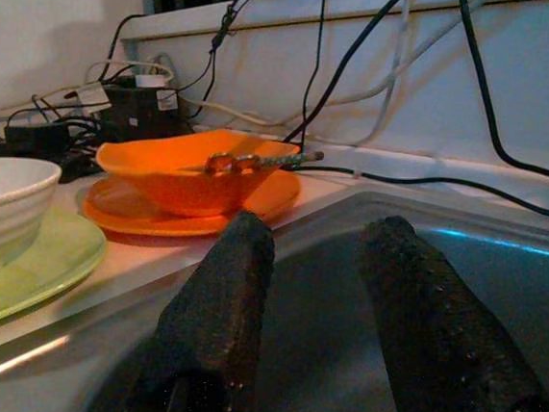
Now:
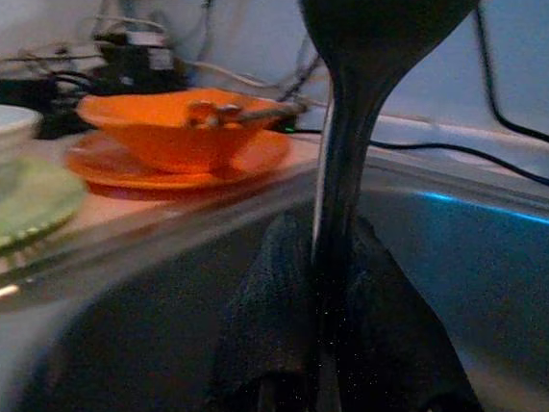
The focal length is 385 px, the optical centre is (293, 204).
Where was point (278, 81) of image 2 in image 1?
[284, 119]
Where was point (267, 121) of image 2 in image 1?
[280, 165]
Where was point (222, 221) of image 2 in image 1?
hidden
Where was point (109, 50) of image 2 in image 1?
[115, 93]
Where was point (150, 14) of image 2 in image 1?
[155, 57]
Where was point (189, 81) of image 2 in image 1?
[194, 120]
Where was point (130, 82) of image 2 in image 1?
[136, 123]
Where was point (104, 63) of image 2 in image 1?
[111, 105]
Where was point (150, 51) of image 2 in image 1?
[156, 93]
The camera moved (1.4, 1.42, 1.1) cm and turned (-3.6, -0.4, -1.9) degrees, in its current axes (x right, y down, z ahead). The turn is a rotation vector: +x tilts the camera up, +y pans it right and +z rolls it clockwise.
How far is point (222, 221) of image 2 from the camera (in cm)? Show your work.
Match in image 1: hidden, so can't triangulate
Depth by eye ≈ 27.9 cm
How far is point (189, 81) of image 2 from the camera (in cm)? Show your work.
Match in image 1: (194, 120)
Lens distortion: small
With the camera's turn undone = (194, 120) rotated by (3.6, 0.4, 1.9) degrees = (199, 91)
Parallax in x = 199 − 189 = 10 px
Pixels from centre = 199 − 293 = -94 px
Depth = (focal length × move right − pixels from centre × move ahead) ÷ parallax = (385 × 1.4 − (-94) × 1.1) ÷ 10 = (539 − (-103.4)) ÷ 10 = 642.4 ÷ 10 = 64.2 cm
